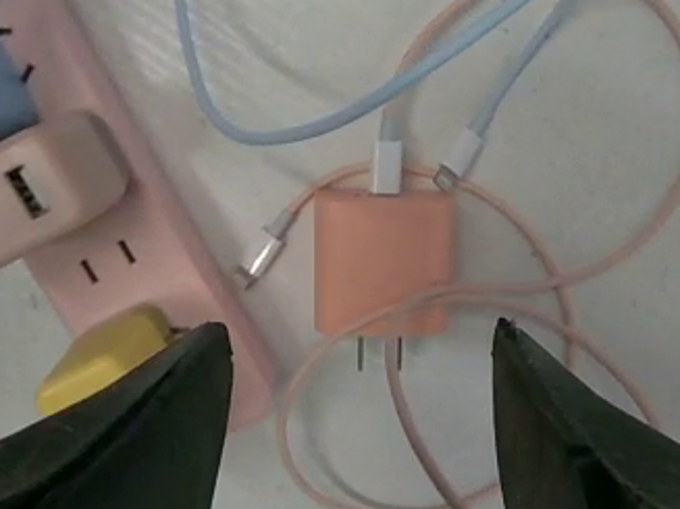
**Question:** Depth reading at the point at (134, 237) (centimetres)? Roughly is fine.
**Answer:** 24 cm

**Question:** Please report the distance between the lens and the point at (7, 341). Report lengths in centimetres. Roughly is fine.
**Answer:** 28 cm

**Question:** Please verify whether the lens is less than 4 cm from the point at (63, 483). Write 1 for yes and 0 for no.
**Answer:** 0

**Question:** Find out if the point at (285, 127) is farther than 60 cm from the camera
Write 1 for yes and 0 for no.
**Answer:** 0

**Question:** Quick check: how far is the point at (300, 40) from the point at (134, 237) (centimetres)? Roughly is fine.
**Answer:** 8 cm

**Question:** Please tell me the depth of the point at (146, 171) as seen from the camera. Report lengths in centimetres. Roughly is fine.
**Answer:** 24 cm

**Question:** Say the depth of the point at (562, 136). Report lengths in centimetres. Roughly is fine.
**Answer:** 26 cm

**Question:** How far does the camera sit from the point at (300, 40) (centimetres)? Roughly is fine.
**Answer:** 26 cm

